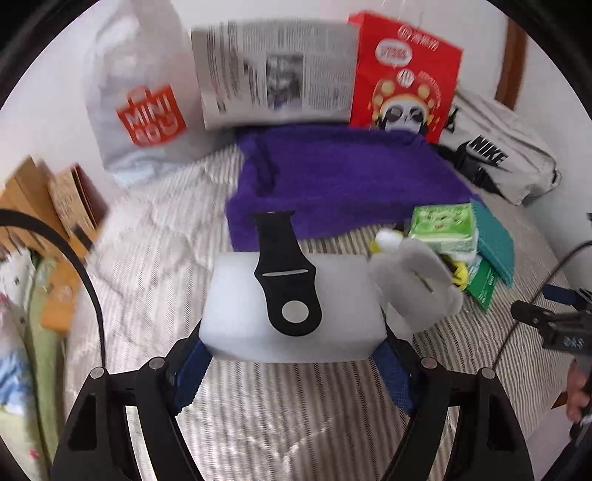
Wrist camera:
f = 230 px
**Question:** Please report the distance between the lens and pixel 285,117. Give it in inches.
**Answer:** The depth is 13.4 inches.

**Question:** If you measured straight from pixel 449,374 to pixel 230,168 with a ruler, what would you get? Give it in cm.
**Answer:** Estimated: 37.1 centimeters.

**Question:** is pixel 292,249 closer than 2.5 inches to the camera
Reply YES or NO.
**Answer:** NO

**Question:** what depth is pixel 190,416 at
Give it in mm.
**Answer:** Depth: 142 millimeters.

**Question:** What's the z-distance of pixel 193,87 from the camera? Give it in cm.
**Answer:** Looks like 23.1 centimeters.

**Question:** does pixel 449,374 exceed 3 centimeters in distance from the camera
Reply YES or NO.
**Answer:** YES

